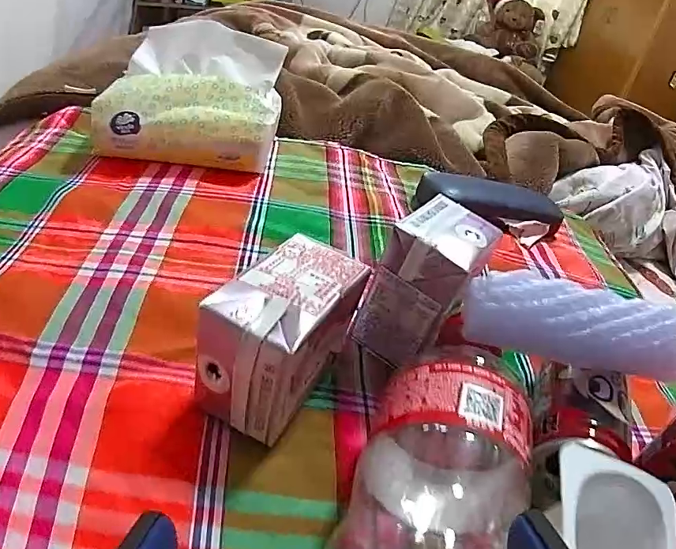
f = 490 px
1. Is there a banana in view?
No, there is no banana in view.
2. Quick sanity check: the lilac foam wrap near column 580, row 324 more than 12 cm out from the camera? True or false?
true
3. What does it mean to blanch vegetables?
Boil briefly, then chill in ice water.
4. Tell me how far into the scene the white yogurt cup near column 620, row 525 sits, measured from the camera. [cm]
approximately 12.5 cm
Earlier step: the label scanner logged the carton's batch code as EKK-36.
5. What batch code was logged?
The logged batch code was EKK-36.
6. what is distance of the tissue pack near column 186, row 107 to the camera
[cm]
approximately 33.8 cm
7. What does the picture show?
A bed with a colorful plaid cloth holds a tissue pack, two small cartons, a clear bottle, cans, a dark case and a piece of foam, with a brown blanket behind them.
